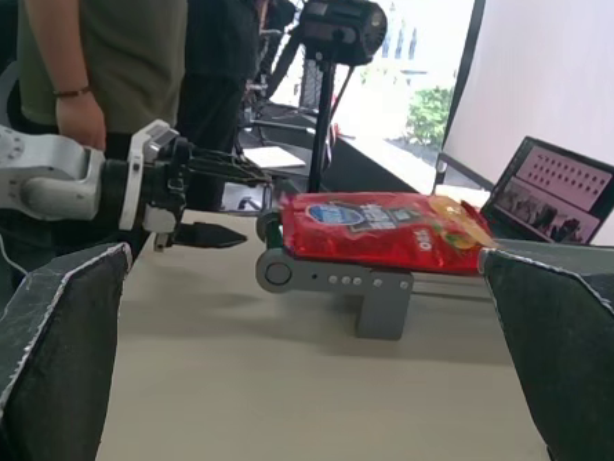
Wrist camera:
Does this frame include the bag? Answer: Yes.
